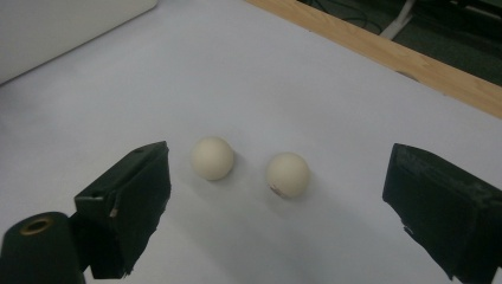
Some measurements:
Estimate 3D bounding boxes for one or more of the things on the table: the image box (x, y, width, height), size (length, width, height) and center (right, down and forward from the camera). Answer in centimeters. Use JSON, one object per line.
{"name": "white ball", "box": [266, 153, 44, 45], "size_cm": [3.5, 3.4, 3.8], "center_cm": [3.1, 3.5, 23.0]}
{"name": "white ball", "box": [191, 137, 43, 44], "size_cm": [3.6, 3.3, 3.8], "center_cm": [-3.5, 2.1, 23.6]}

